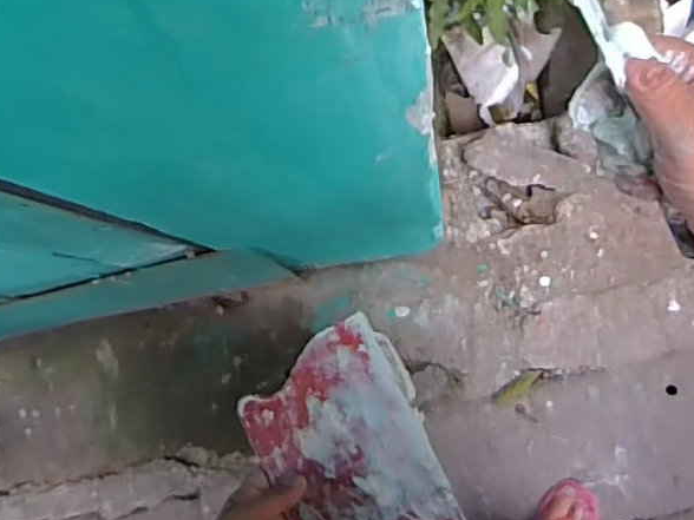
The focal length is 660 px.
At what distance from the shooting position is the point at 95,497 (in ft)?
4.550

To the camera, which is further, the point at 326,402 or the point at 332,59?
the point at 326,402

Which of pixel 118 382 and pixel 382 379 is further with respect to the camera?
pixel 118 382

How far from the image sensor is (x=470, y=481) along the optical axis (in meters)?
1.220

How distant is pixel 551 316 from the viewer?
1210mm

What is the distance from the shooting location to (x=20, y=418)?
146.8 centimetres

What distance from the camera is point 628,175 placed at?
33.5cm

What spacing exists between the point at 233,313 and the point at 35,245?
634 mm

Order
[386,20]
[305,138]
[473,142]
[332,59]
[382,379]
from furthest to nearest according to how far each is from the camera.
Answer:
[473,142] → [382,379] → [305,138] → [332,59] → [386,20]

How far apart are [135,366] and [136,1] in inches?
48.35

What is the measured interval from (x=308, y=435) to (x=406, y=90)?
0.314 metres

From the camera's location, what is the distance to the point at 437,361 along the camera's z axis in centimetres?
125.0

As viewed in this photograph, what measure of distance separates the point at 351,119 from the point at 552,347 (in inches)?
33.88

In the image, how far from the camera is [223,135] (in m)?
0.478

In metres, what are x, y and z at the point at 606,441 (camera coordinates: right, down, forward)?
(0.465, 0.326, 1.186)

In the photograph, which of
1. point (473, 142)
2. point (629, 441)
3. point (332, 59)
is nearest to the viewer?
point (332, 59)

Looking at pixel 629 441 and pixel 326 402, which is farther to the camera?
pixel 629 441

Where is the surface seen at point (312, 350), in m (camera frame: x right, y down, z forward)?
(-0.030, 0.080, 0.582)

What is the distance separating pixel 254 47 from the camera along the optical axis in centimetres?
34.9

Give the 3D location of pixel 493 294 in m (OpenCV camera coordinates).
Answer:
(0.278, 0.064, 1.248)

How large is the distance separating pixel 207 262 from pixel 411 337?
0.451 meters

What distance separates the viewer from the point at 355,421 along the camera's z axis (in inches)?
22.40

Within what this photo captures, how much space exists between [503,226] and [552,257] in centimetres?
11.6
